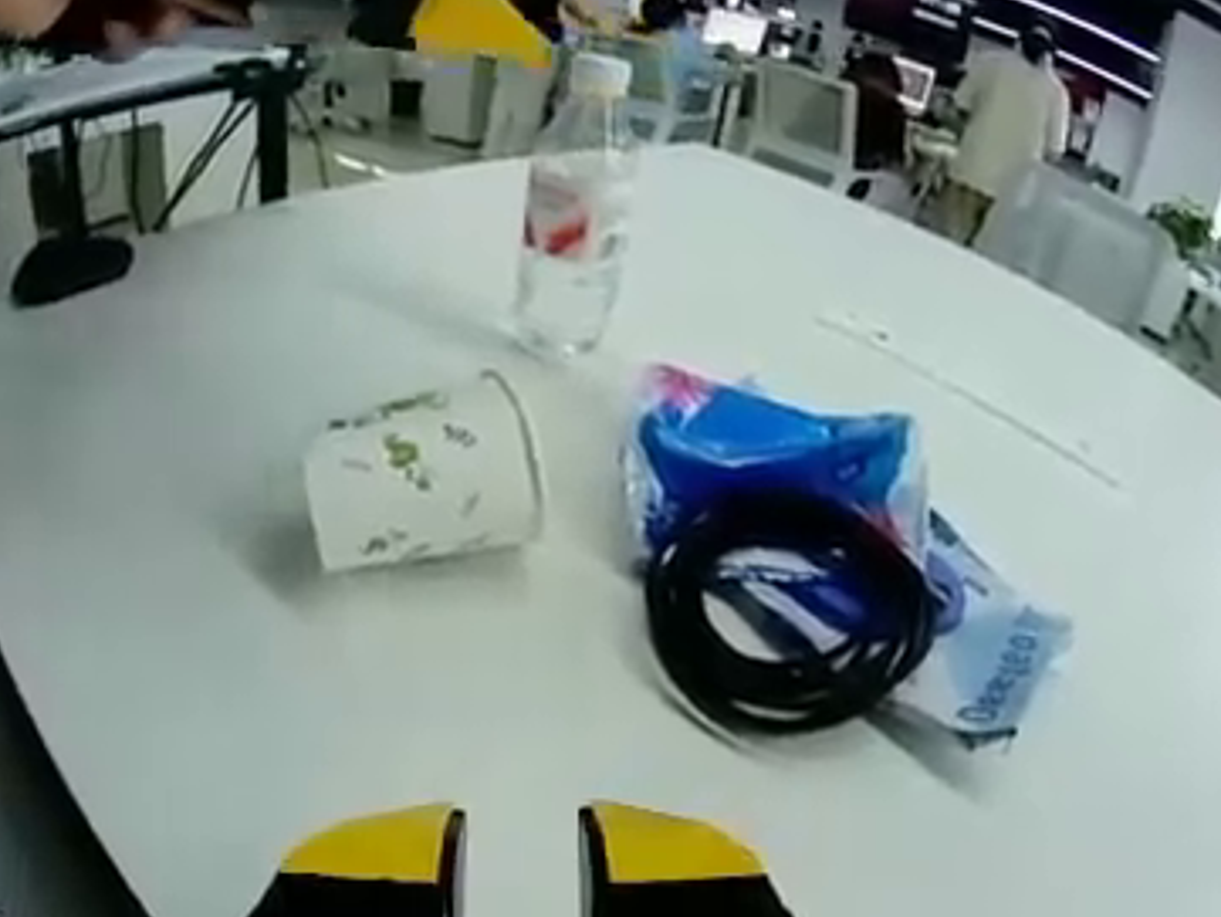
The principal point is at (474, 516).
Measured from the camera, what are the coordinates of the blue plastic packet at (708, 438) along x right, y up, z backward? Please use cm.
(8.7, 2.2, -29.9)
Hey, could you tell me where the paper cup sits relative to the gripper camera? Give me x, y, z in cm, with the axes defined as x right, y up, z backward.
(-2.7, 0.5, -24.5)
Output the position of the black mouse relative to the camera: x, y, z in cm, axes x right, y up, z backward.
(-33.5, 16.5, -43.9)
